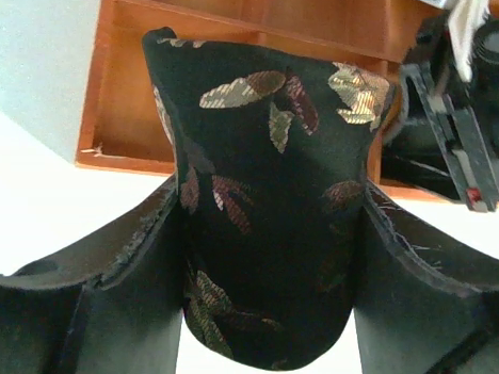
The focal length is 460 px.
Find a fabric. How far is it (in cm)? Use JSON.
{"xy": [273, 114], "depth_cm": 9.7}
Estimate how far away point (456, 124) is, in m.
0.214
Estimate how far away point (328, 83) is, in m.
0.100
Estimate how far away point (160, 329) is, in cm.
8.8
